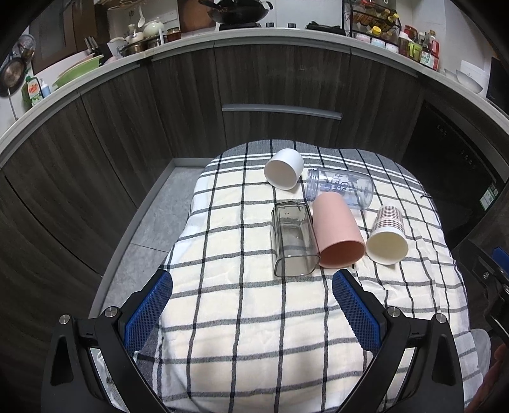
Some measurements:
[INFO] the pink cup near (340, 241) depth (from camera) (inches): 9.0
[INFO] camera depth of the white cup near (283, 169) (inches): 13.9
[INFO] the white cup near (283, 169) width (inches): 2.6
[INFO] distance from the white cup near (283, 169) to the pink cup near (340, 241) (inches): 7.1
